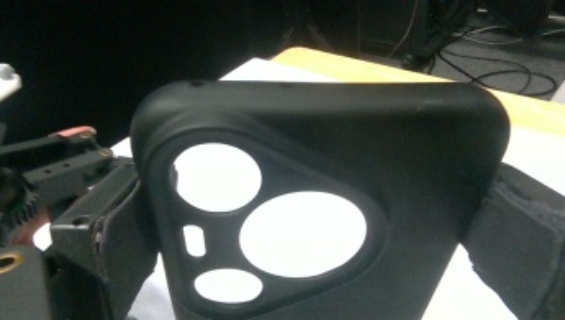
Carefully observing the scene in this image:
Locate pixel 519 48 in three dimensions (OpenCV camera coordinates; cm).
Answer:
(109.4, -51.4, 165.0)

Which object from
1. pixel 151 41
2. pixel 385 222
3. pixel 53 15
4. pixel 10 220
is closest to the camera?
pixel 385 222

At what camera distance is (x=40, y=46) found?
0.788 meters

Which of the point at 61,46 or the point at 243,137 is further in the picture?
the point at 61,46

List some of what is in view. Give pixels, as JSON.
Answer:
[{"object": "phone case", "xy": [311, 220]}]

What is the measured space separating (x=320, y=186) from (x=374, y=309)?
0.144 ft

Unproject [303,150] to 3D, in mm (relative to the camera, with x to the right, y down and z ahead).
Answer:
(4, -2, 71)

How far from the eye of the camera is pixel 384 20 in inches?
57.79

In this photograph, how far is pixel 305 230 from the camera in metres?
0.088

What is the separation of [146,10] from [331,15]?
31.68 inches

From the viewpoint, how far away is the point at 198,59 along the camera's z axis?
4.061 ft

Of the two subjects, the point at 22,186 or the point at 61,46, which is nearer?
the point at 22,186

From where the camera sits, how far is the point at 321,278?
88 millimetres

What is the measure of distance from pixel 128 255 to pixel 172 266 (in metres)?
0.014

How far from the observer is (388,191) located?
7.8cm

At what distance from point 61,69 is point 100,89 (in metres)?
0.118

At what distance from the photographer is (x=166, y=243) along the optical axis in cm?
8.4

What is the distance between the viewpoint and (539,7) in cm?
139.6
